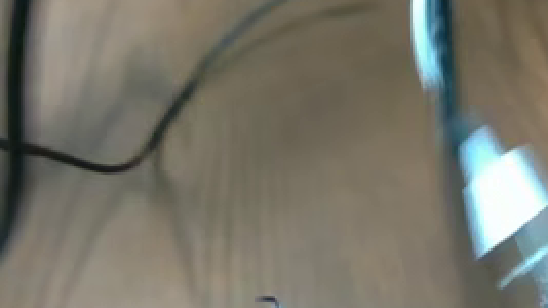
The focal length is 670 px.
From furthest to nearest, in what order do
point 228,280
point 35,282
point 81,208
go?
point 81,208 → point 35,282 → point 228,280

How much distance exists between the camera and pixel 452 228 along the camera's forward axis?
0.28 m

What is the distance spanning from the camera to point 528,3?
360 mm

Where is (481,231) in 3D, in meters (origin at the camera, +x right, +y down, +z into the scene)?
(0.089, 0.033, 0.277)

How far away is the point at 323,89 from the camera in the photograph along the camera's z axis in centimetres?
37.9

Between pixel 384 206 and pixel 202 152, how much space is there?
0.394 feet

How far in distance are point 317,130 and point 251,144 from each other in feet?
0.12

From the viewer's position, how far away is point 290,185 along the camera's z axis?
339mm

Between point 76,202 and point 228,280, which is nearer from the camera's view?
point 228,280

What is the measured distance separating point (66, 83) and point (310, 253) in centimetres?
25.6

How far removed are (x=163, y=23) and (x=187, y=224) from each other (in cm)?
19.5

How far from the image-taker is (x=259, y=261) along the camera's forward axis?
31.5 centimetres

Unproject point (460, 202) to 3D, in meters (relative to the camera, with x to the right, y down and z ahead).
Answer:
(0.084, 0.022, 0.290)

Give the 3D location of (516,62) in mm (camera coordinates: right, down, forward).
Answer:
(127, -48, 333)

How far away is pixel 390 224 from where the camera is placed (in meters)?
0.30

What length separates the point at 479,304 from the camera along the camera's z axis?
0.26 m

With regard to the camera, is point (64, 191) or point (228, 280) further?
point (64, 191)

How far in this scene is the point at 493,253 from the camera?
0.878 ft

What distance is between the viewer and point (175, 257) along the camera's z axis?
1.109 ft

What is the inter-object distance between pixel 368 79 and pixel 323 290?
0.435 ft

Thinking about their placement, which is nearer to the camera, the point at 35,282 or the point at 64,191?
the point at 35,282

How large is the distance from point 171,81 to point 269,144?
0.11 meters

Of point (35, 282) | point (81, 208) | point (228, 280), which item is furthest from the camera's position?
point (81, 208)
